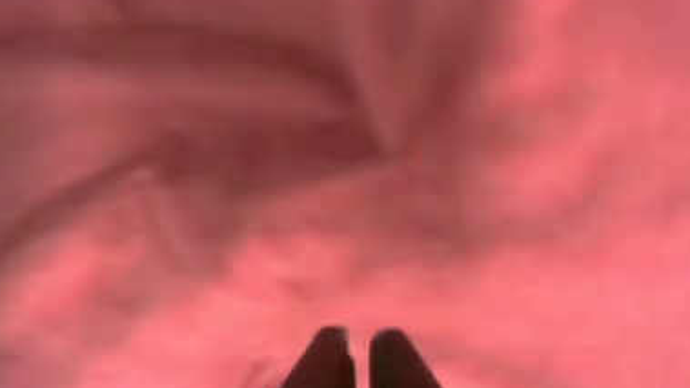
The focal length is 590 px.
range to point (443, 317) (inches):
6
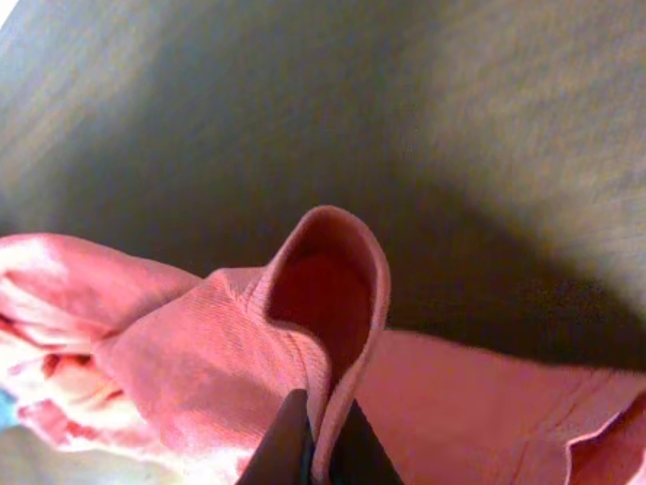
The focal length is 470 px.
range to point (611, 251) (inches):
8
